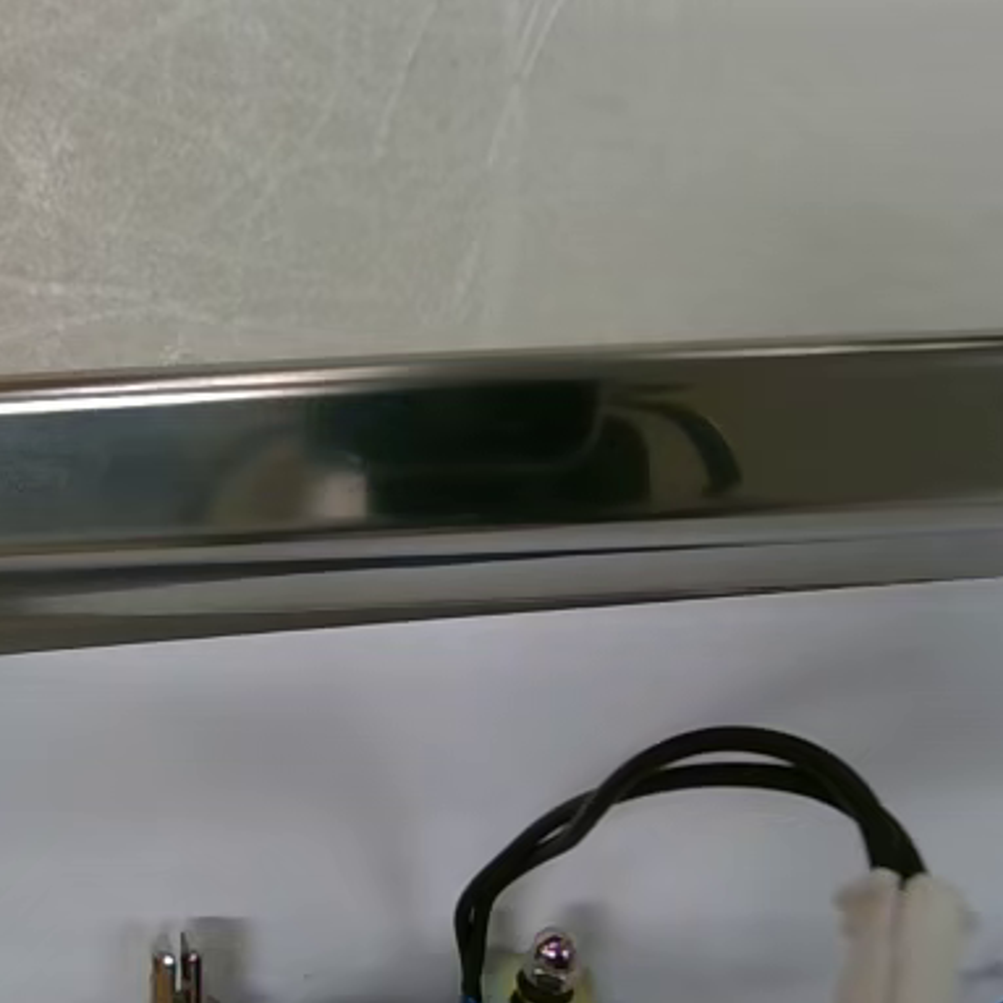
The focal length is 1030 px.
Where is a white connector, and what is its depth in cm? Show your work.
Position in the image: (899, 983)
Endpoints: (845, 966), (960, 973)
Apparent span = √((960 − 845)² + (973 − 966)²) = 115 px
Physical span ≈ 1.4 cm
Depth = focal length × physical span ÷ apparent span = 1030 × 1.4 ÷ 115 = 12.5 cm
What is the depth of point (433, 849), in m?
0.111
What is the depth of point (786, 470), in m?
0.072
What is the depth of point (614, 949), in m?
0.116
